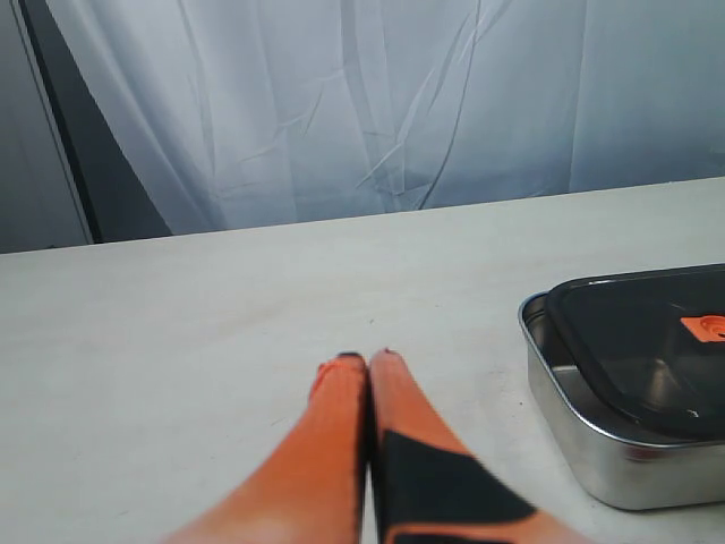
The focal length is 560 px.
<question>At what distance from the camera does point x=681, y=324 appear?</question>
<answer>38.6 cm</answer>
<question>Let me know whether point x=109, y=227 is farther from the camera than 220 cm. Write 1 for yes and 0 for no.</question>
<answer>0</answer>
<question>quick check: point x=25, y=390 or point x=605, y=370 closer to cam?</question>
<answer>point x=605, y=370</answer>
<question>What's the depth of point x=155, y=82 in this frame?</question>
<answer>70.7 cm</answer>
<question>Estimate the distance between the camera and point x=688, y=248.</question>
<answer>59.0 cm</answer>
<question>How much distance separates the camera from point x=196, y=262?</question>
<answer>63.4 cm</answer>
<question>Any idea how far point x=688, y=248 is from point x=605, y=370?</question>
<answer>34.0 cm</answer>
